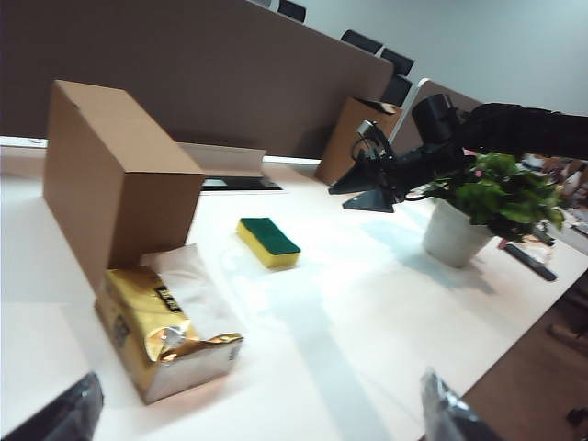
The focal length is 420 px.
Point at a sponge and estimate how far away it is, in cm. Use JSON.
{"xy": [260, 233], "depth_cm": 70.6}
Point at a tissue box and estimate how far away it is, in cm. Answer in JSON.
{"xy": [166, 358], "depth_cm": 38.1}
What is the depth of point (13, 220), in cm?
53.5
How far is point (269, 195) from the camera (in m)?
0.93
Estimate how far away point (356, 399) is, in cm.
50.8
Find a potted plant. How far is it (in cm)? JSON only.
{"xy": [497, 197], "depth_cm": 87.3}
